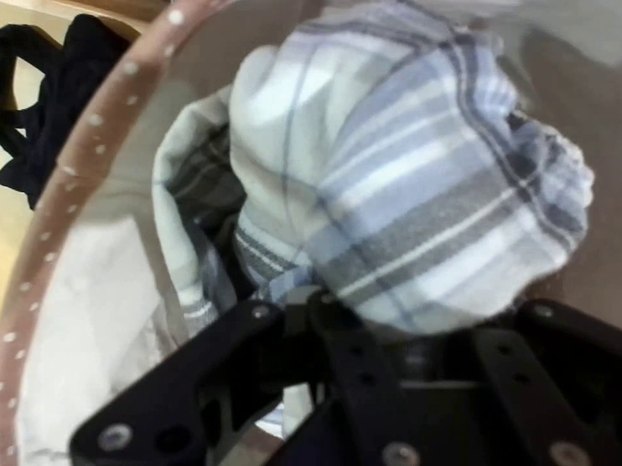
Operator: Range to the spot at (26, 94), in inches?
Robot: 24.5
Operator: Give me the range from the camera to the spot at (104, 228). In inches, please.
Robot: 8.9
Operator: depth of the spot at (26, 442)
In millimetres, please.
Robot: 228
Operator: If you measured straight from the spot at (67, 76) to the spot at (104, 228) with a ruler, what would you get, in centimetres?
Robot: 41.5
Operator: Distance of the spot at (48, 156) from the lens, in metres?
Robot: 0.555
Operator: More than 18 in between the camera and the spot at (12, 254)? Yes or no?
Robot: Yes.
